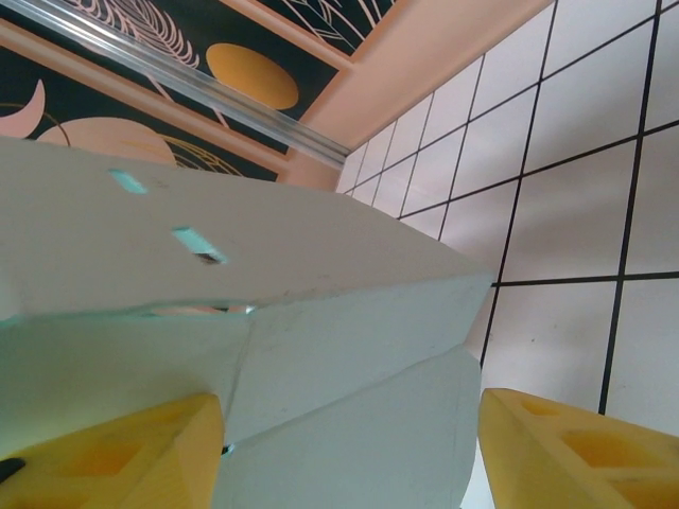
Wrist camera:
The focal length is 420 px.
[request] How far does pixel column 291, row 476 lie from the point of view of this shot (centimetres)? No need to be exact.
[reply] Roughly 12 centimetres from the viewpoint.
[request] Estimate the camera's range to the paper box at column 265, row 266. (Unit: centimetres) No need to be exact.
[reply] Estimated at 11 centimetres.
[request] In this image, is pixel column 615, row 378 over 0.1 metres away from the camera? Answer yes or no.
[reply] Yes.
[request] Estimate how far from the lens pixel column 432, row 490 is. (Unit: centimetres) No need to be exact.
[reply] It's roughly 19 centimetres from the lens.
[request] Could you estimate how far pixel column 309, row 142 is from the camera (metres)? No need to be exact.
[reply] Looks like 0.89 metres.
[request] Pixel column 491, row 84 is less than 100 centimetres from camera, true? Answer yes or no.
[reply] Yes.
